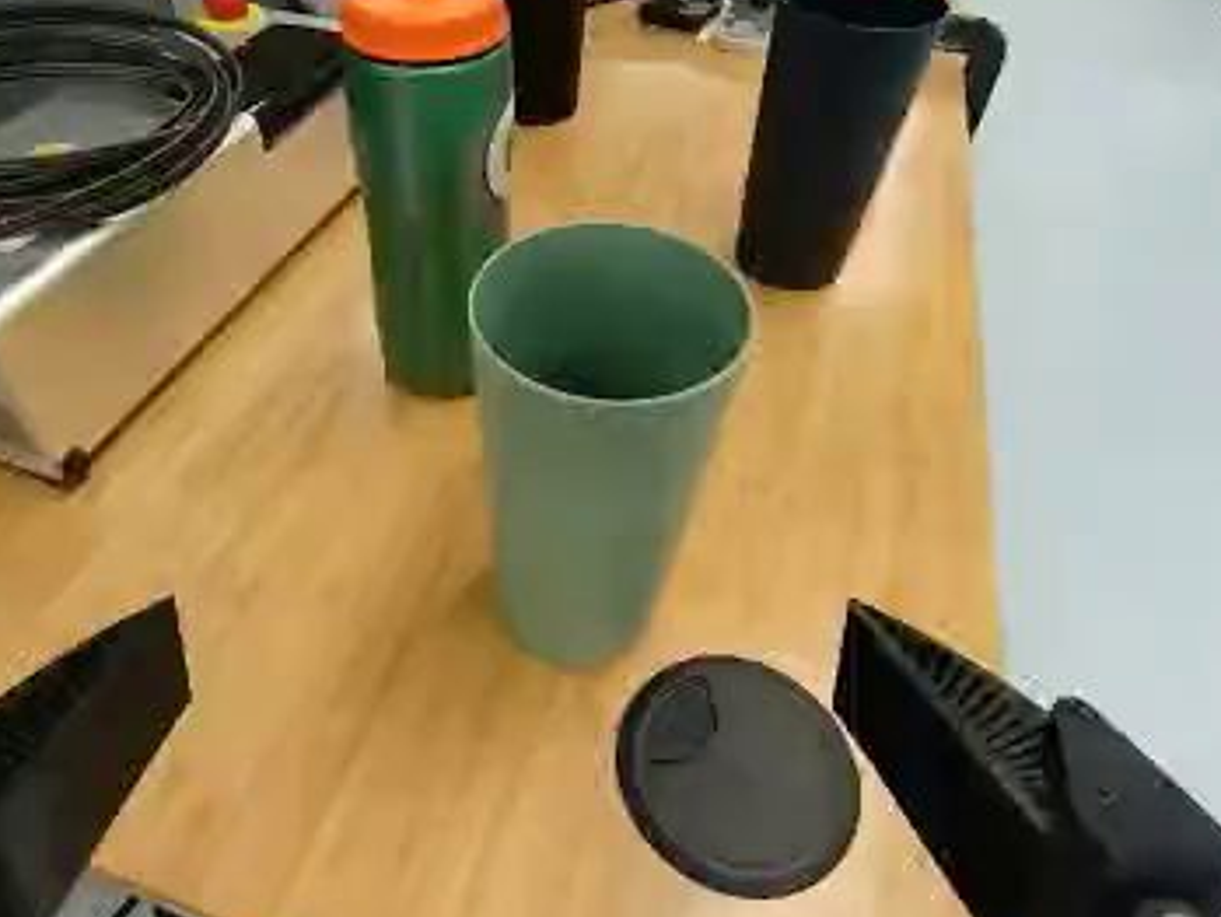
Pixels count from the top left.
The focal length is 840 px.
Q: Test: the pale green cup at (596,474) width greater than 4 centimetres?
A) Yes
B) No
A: A)
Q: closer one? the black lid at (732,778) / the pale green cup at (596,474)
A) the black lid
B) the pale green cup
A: B)
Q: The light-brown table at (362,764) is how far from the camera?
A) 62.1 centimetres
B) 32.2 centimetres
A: B)
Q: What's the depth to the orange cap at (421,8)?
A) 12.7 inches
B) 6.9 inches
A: A)
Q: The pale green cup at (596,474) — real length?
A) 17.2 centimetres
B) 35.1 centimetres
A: A)
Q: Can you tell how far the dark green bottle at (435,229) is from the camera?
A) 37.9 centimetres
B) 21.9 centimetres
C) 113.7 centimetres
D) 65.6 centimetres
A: A)
